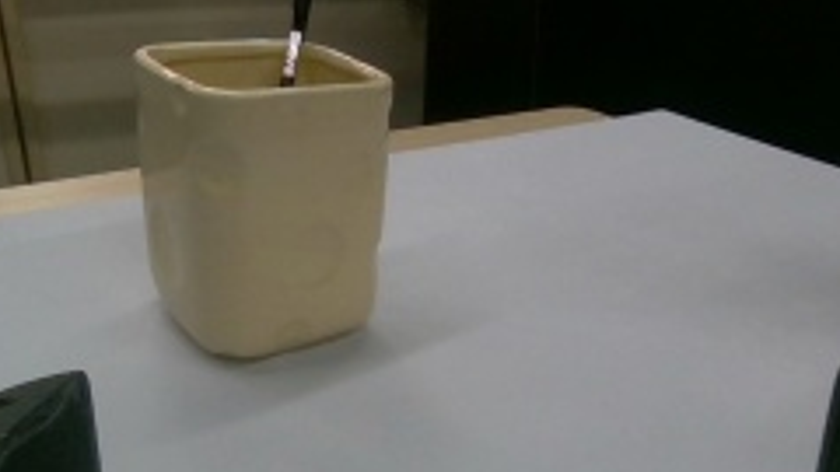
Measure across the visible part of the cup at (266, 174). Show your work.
Real size ≈ 13.3 cm
Opposite edges: (261, 39), (274, 350)
Size in pixels = √((274 − 261)² + (350 − 39)²) = 311 px
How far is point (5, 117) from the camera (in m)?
1.362
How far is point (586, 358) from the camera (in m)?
0.333
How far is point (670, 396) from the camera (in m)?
0.314
